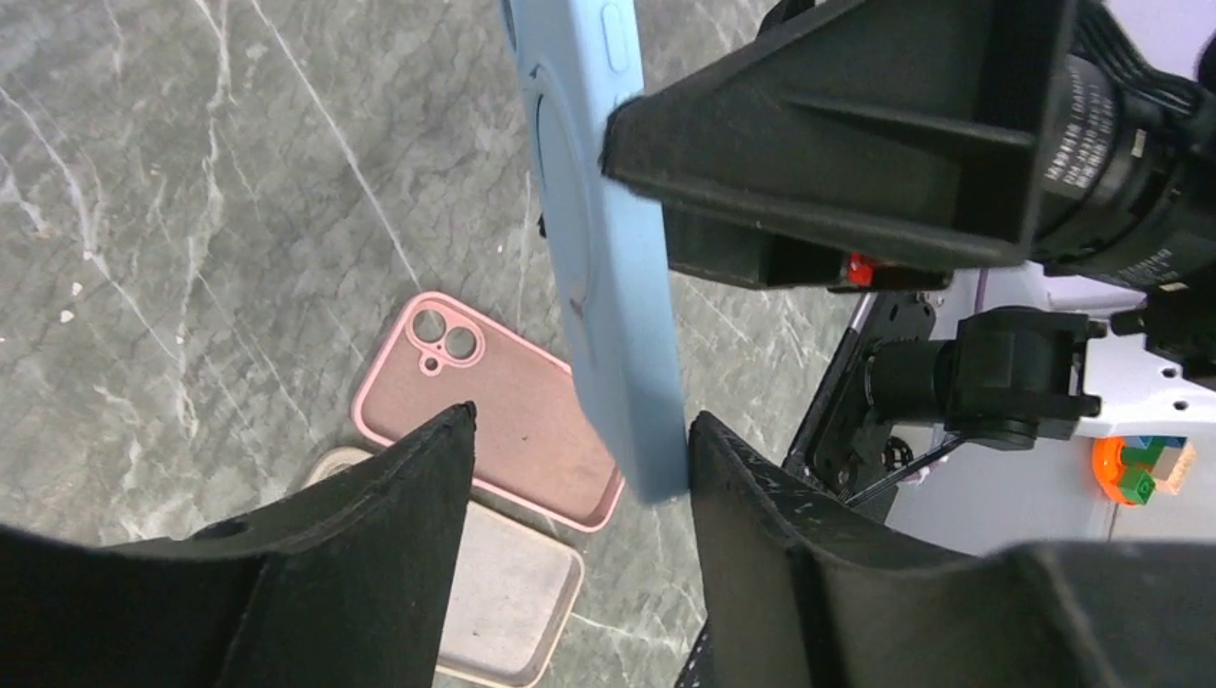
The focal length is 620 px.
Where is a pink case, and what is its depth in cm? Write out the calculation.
Location: (547, 466)
Endpoints: (474, 473), (537, 348)
Apparent size = √((537 - 474)² + (473 - 348)²) = 140 px
Actual size ≈ 7.2 cm
Depth = focal length × actual size / apparent size = 620 × 7.2 / 140 = 31.9 cm
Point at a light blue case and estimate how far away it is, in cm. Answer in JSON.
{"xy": [571, 36], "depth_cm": 11.0}
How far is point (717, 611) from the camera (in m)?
0.110
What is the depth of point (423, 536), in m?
0.107
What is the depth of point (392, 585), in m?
0.093
